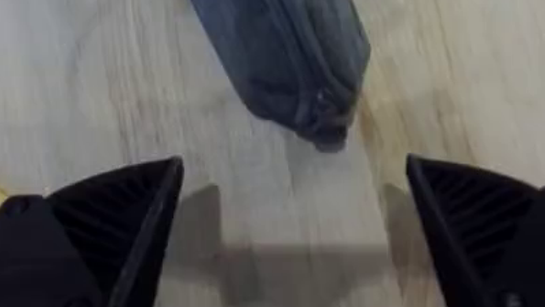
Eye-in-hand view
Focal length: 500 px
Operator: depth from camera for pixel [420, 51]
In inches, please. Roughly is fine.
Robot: 12in
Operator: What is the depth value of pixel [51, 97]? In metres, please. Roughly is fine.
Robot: 0.29m
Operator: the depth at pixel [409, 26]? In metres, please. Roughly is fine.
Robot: 0.29m
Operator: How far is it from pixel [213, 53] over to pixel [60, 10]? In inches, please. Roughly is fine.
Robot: 4in
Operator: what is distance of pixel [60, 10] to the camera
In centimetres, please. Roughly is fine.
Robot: 29cm
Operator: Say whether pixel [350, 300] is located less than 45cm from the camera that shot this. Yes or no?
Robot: Yes
